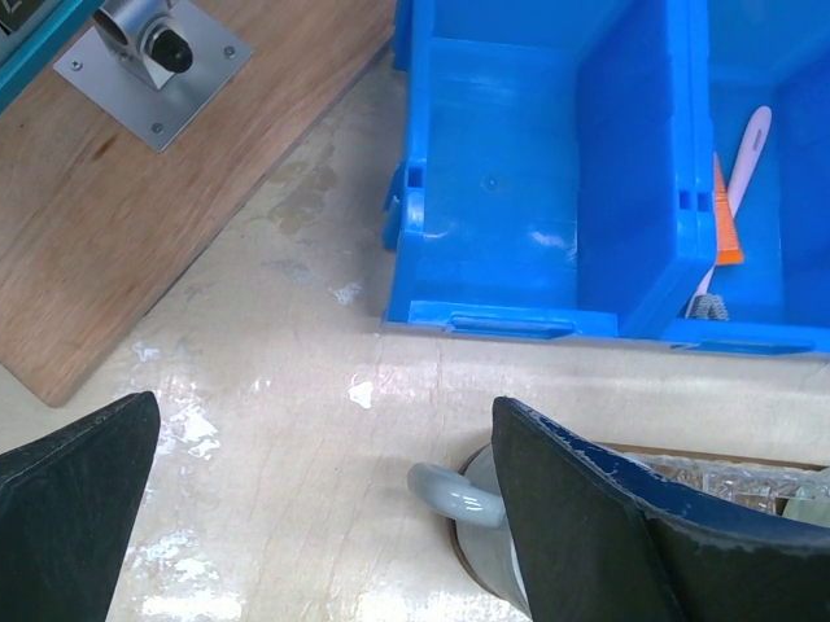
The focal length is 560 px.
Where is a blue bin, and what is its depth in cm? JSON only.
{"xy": [551, 219], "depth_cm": 39.9}
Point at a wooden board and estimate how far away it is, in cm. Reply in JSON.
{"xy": [66, 220], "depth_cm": 37.1}
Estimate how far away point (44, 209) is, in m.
0.371
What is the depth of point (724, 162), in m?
0.412
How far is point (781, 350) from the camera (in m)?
0.350
